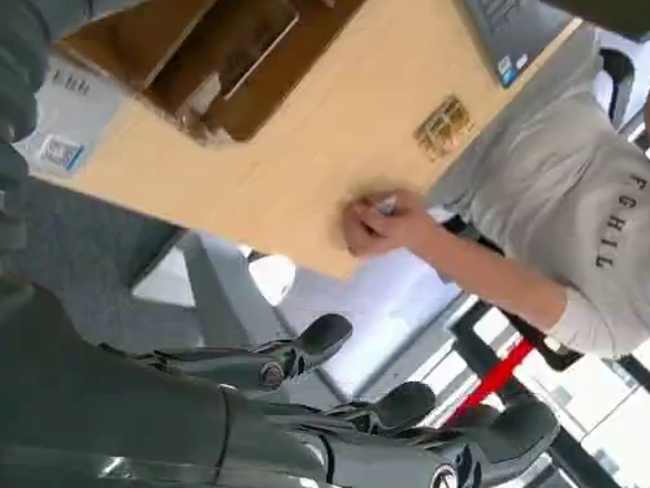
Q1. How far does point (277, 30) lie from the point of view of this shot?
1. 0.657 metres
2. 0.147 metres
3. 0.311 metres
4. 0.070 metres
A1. 3

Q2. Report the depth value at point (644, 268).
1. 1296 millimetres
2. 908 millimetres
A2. 2

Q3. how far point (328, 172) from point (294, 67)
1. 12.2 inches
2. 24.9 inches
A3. 1

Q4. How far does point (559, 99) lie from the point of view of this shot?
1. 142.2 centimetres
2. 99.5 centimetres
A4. 2

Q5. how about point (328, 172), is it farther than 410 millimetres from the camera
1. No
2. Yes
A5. 2

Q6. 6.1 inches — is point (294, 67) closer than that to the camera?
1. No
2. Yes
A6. 1

